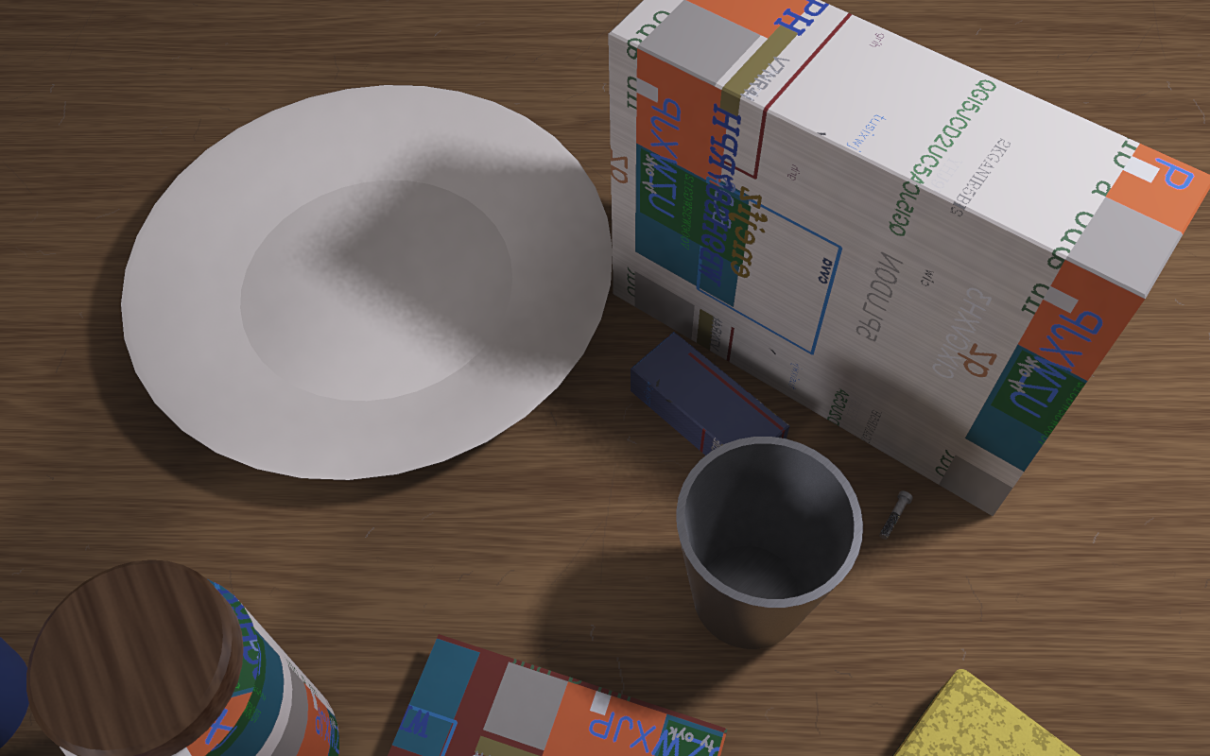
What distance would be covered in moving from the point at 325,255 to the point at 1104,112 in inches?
16.69

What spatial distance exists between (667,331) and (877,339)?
123mm

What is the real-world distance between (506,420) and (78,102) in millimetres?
335

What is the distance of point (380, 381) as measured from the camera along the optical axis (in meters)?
0.513

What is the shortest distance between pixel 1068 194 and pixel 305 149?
1.257ft

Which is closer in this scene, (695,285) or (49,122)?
(695,285)

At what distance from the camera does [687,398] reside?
485 millimetres

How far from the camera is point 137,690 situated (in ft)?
1.011

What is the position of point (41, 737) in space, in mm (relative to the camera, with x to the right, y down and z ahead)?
(-224, 143, 435)

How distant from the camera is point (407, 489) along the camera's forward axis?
488 mm

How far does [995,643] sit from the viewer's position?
1.469 ft

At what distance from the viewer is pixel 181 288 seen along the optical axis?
53.0 cm

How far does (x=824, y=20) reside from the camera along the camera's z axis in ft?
1.315

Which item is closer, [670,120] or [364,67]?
[670,120]

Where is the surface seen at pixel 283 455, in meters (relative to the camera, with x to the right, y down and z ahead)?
(-0.140, 0.034, 0.475)

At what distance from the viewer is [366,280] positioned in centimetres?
54.3

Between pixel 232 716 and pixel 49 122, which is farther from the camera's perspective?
pixel 49 122

